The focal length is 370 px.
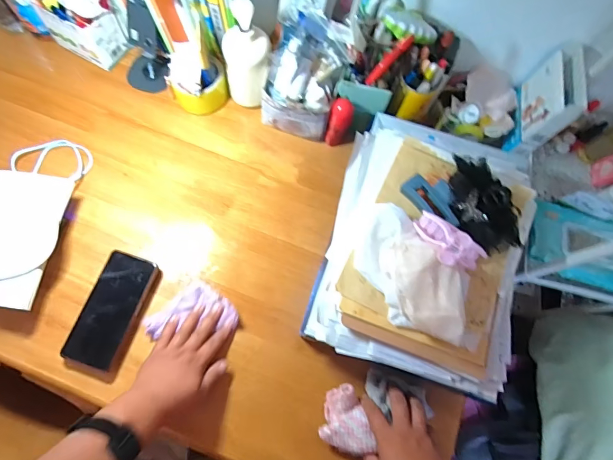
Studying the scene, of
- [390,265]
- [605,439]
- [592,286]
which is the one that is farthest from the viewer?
[592,286]

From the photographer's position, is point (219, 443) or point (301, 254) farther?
point (301, 254)

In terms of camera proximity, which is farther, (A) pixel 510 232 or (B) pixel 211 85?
(B) pixel 211 85

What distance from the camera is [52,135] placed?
620mm

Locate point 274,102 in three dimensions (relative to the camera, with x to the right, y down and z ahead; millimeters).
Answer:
(-51, -200, 590)

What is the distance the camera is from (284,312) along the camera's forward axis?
1.892ft

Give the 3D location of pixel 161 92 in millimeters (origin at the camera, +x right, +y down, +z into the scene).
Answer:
(-266, -251, 675)

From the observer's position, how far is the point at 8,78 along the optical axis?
651 mm

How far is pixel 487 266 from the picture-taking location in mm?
504

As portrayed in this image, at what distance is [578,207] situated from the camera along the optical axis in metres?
0.602

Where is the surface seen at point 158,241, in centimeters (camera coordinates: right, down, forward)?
(-24.0, 1.9, 59.5)

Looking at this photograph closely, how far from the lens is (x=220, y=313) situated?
554mm

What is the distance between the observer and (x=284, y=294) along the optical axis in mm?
587

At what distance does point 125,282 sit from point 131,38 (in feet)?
1.342

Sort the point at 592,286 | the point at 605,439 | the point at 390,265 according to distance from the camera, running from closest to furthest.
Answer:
the point at 390,265
the point at 605,439
the point at 592,286

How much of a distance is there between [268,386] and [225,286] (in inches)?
6.34

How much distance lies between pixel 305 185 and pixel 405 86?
0.714 feet

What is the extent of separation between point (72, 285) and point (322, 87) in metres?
0.488

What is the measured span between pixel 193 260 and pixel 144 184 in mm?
158

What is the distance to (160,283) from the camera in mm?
569

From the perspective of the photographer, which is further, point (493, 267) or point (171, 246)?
point (171, 246)

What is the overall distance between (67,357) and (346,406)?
1.295 feet

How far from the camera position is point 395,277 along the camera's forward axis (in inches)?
18.25
